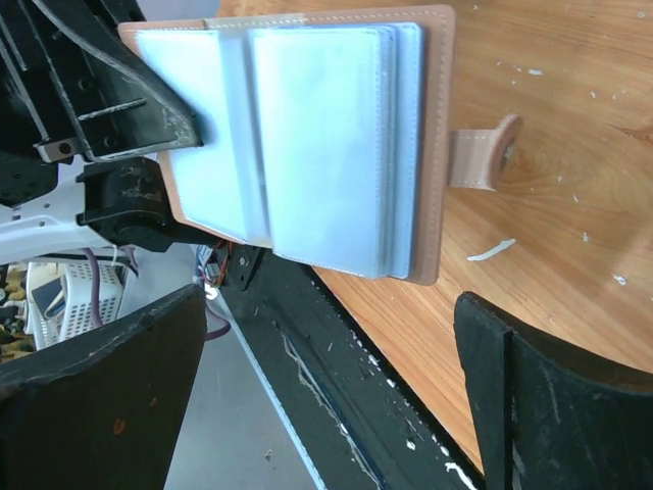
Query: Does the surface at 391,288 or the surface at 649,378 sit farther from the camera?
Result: The surface at 391,288
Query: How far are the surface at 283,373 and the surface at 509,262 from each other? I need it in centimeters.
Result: About 25.3 cm
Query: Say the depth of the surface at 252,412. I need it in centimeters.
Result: About 45.9 cm
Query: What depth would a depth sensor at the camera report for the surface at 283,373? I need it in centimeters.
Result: About 42.1 cm
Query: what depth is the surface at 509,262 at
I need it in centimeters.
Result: About 25.0 cm
